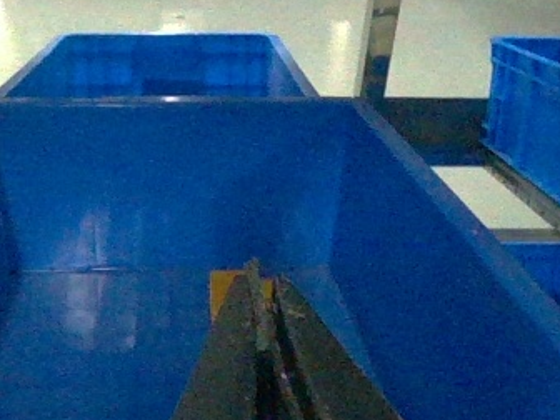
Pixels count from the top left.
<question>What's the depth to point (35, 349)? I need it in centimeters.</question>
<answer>Estimated at 53.3 centimeters.</answer>
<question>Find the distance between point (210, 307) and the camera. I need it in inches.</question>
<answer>23.5 inches, roughly.</answer>
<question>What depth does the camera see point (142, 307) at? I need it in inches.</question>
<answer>Close to 23.3 inches.</answer>
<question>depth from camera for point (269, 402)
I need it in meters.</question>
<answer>0.114 meters from the camera.</answer>
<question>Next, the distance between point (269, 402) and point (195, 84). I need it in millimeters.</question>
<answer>approx 927 millimeters</answer>
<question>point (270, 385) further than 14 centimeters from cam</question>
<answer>Nope.</answer>
